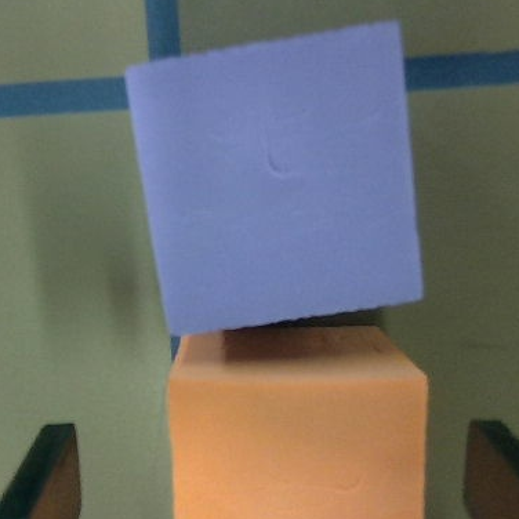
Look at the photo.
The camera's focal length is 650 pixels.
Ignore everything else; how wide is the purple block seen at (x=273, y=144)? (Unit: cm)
My estimate is 5.7 centimetres.
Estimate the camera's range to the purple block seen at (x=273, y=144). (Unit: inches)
5.4 inches from the camera.
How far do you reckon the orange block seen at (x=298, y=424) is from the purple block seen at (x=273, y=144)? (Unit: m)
Somewhere around 0.062 metres.
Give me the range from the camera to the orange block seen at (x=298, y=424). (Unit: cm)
Roughly 14.6 centimetres.
